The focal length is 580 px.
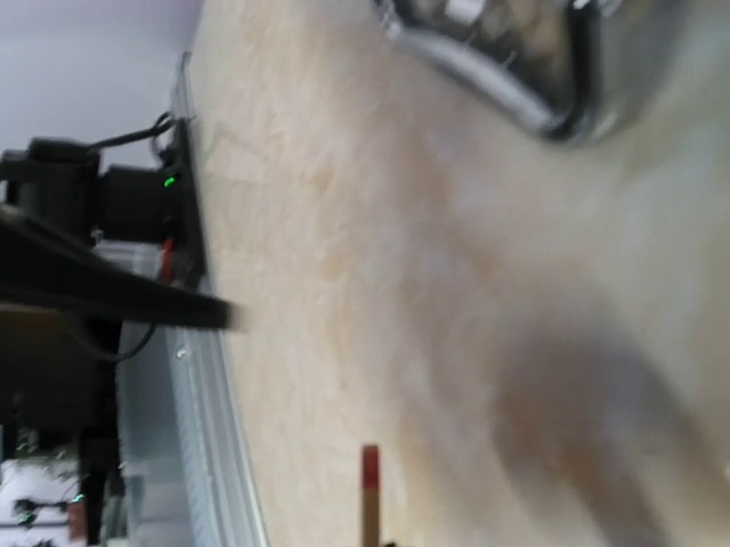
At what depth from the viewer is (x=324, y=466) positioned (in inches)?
8.10

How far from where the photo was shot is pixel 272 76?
294 mm

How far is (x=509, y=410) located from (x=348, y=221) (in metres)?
0.098

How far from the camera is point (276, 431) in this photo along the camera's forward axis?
0.824ft

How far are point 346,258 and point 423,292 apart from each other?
4.9 centimetres

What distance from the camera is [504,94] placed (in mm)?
116

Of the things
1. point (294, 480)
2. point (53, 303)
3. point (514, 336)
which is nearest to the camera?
point (53, 303)

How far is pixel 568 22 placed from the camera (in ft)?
0.265

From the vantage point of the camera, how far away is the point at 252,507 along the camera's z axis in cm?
27.3

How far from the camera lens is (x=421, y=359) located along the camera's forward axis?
0.512 ft

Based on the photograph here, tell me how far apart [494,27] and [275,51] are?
0.190 metres

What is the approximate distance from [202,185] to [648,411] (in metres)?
0.387

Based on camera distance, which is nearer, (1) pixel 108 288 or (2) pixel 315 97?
(1) pixel 108 288

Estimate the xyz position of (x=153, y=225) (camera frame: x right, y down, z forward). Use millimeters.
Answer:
(-163, -39, 445)

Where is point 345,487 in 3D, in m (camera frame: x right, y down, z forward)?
(-0.005, 0.072, 0.191)

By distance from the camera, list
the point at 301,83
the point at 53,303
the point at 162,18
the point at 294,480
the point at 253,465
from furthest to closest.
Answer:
the point at 162,18 → the point at 253,465 → the point at 301,83 → the point at 294,480 → the point at 53,303

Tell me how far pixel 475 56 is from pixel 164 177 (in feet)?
1.235

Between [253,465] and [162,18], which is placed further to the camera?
[162,18]

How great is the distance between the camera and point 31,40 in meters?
0.509

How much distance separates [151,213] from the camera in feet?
1.446

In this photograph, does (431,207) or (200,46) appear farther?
(200,46)

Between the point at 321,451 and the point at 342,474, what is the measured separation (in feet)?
0.061

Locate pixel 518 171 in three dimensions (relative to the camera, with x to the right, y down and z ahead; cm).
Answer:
(3.5, -2.3, 12.6)
